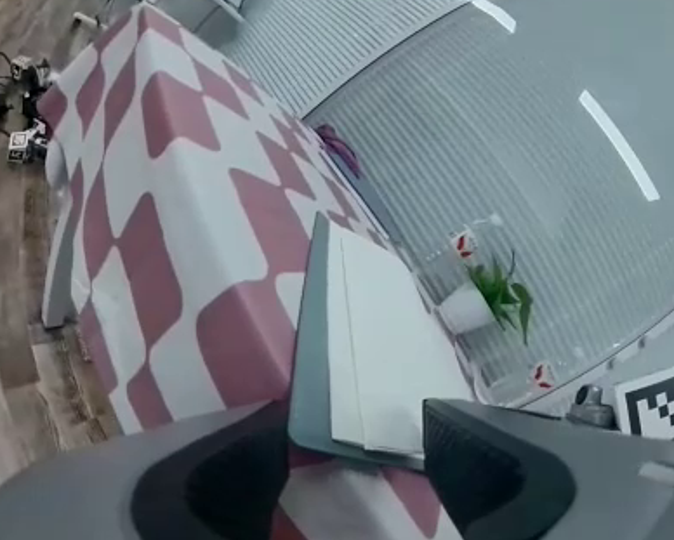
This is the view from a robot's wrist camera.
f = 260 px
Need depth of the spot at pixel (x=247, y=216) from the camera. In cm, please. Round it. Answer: Maybe 15 centimetres.
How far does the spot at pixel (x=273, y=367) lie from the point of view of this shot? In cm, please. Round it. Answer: Somewhere near 11 centimetres.
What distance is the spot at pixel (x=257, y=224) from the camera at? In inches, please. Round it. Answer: 6 inches.
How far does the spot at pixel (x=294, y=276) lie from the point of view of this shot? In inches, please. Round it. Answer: It's roughly 6 inches from the lens.
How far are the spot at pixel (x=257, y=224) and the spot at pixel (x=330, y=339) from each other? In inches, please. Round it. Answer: I'd say 3 inches.
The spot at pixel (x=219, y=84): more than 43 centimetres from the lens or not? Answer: Nope.
